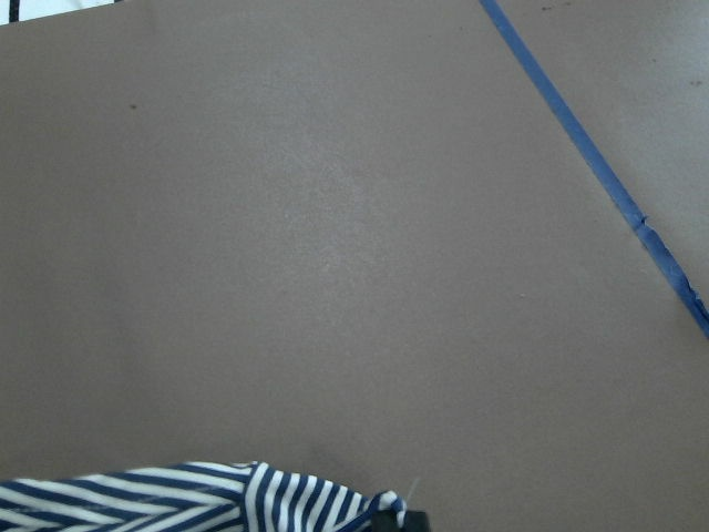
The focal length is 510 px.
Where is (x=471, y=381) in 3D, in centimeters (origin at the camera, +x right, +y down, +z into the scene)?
(4.9, 4.9, 21.5)

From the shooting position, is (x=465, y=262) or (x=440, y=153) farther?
(x=440, y=153)

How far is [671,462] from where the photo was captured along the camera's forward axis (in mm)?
207

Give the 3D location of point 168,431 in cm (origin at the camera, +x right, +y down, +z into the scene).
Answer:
(-7.2, 6.4, 19.6)

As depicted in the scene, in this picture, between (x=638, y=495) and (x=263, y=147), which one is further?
(x=263, y=147)

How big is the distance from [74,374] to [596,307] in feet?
0.74

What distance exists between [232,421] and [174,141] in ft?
0.46

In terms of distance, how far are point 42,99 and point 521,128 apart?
249 mm

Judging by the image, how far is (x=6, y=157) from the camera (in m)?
0.24

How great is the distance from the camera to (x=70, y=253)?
22.3cm

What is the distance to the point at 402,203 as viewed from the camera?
0.822 feet

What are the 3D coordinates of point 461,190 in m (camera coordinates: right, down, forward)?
(0.053, -0.037, 0.257)

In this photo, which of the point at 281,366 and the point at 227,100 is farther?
the point at 227,100

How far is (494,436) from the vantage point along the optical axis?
0.21 meters

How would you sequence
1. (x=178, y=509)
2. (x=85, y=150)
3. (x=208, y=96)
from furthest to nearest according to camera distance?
(x=208, y=96)
(x=85, y=150)
(x=178, y=509)

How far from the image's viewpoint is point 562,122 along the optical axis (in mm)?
281

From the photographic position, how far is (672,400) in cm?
21.9

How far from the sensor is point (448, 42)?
0.30 metres

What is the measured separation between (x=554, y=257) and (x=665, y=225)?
6.4 centimetres

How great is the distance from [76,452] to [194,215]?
108 mm

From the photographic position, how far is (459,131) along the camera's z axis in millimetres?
273

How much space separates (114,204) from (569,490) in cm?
23.0

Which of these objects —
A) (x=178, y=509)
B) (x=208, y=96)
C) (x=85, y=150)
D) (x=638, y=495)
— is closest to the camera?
(x=178, y=509)
